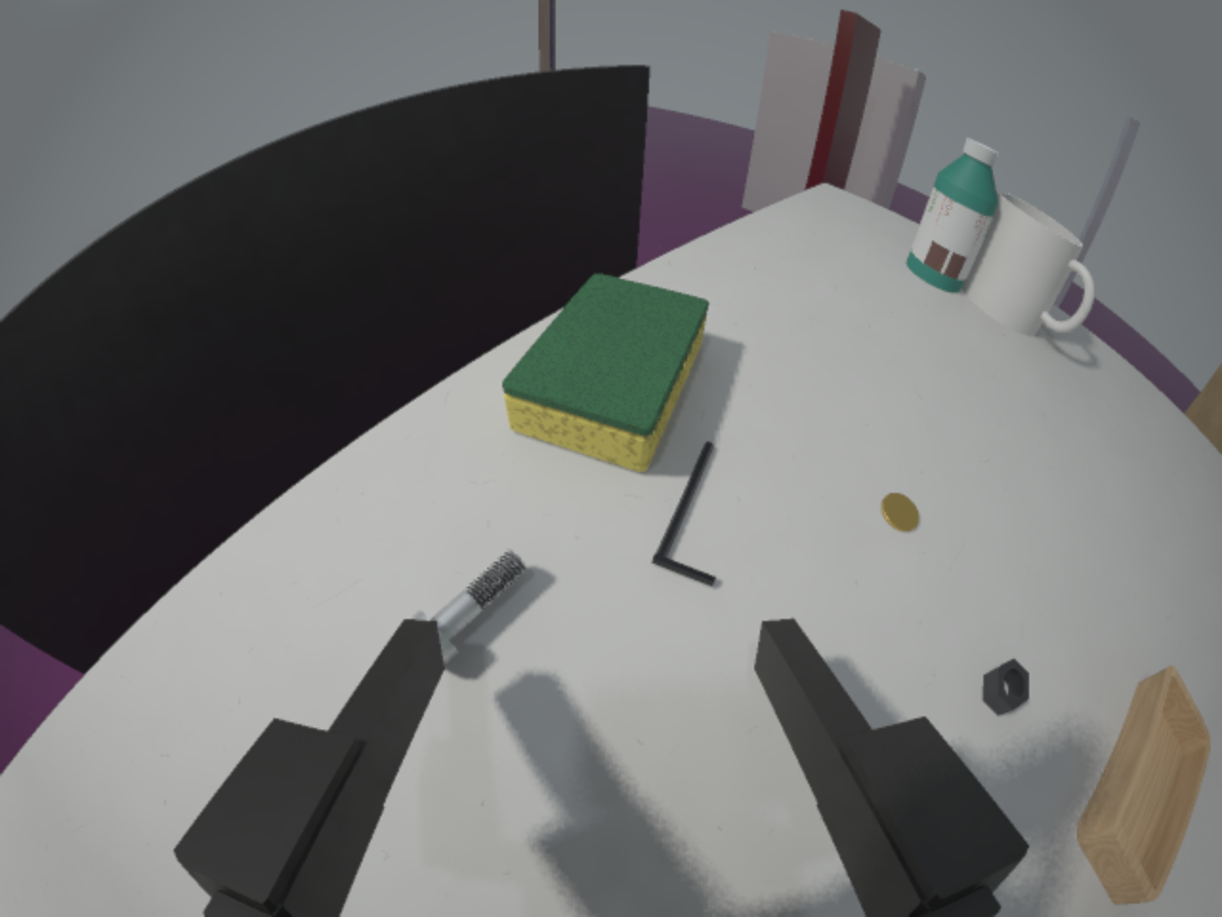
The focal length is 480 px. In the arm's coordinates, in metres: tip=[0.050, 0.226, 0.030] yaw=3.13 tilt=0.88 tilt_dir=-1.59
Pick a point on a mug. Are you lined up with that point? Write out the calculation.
Mug: at (1026, 268)
Going straight down, the gripper lands at: (598, 674)
Offset right in the image: about 0.348 m
Offset up in the image: about 0.249 m
Image right, in the arm's axes = (cos(yaw), sin(yaw)) = (cos(3.13), sin(3.13)) = (-1.000, 0.012)
Image up, in the arm's axes = (-sin(yaw), cos(yaw)) = (-0.012, -1.000)
Move = offset right * image right + offset up * image up = 0.348 * (-1.000, 0.012) + 0.249 * (-0.012, -1.000) = (-0.351, -0.245) m
New position = tip + move = (0.050, 0.226) + (-0.351, -0.245) = (-0.301, -0.019) m
Length of the move = sqrt((-0.351)^2 + (-0.245)^2) = 0.428 m
Lined up (within 0.02 m)? 0.428 >= 0.02, so no
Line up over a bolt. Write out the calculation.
Bolt: at (474, 600)
Going straight down, the gripper lands at: (598, 674)
Offset right in the image: about -0.040 m
Offset up in the image: about 0.020 m
Image right, in the arm's axes = (cos(yaw), sin(yaw)) = (cos(3.13), sin(3.13)) = (-1.000, 0.012)
Image up, in the arm's axes = (-sin(yaw), cos(yaw)) = (-0.012, -1.000)
Move = offset right * image right + offset up * image up = -0.040 * (-1.000, 0.012) + 0.020 * (-0.012, -1.000) = (0.040, -0.020) m
New position = tip + move = (0.050, 0.226) + (0.040, -0.020) = (0.090, 0.206) m
Length of the move = sqrt(0.040^2 + (-0.020)^2) = 0.045 m
Lined up already (within 0.02 m)? 0.045 >= 0.02, so no
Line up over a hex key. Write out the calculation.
Hex key: at (678, 520)
Going straight down, the gripper lands at: (598, 674)
Offset right in the image: about 0.030 m
Offset up in the image: about 0.057 m
Image right, in the arm's axes = (cos(yaw), sin(yaw)) = (cos(3.13), sin(3.13)) = (-1.000, 0.012)
Image up, in the arm's axes = (-sin(yaw), cos(yaw)) = (-0.012, -1.000)
Move = offset right * image right + offset up * image up = 0.030 * (-1.000, 0.012) + 0.057 * (-0.012, -1.000) = (-0.031, -0.057) m
New position = tip + move = (0.050, 0.226) + (-0.031, -0.057) = (0.019, 0.169) m
Length of the move = sqrt((-0.031)^2 + (-0.057)^2) = 0.065 m
Lined up already (within 0.02 m)? 0.065 >= 0.02, so no
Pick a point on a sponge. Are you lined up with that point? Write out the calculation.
Sponge: at (608, 371)
Going straight down, the gripper lands at: (598, 674)
Offset right in the image: about 0.004 m
Offset up in the image: about 0.113 m
Image right, in the arm's axes = (cos(yaw), sin(yaw)) = (cos(3.13), sin(3.13)) = (-1.000, 0.012)
Image up, in the arm's axes = (-sin(yaw), cos(yaw)) = (-0.012, -1.000)
Move = offset right * image right + offset up * image up = 0.004 * (-1.000, 0.012) + 0.113 * (-0.012, -1.000) = (-0.005, -0.113) m
New position = tip + move = (0.050, 0.226) + (-0.005, -0.113) = (0.045, 0.113) m
Length of the move = sqrt((-0.005)^2 + (-0.113)^2) = 0.113 m
Lined up (within 0.02 m)? 0.113 >= 0.02, so no
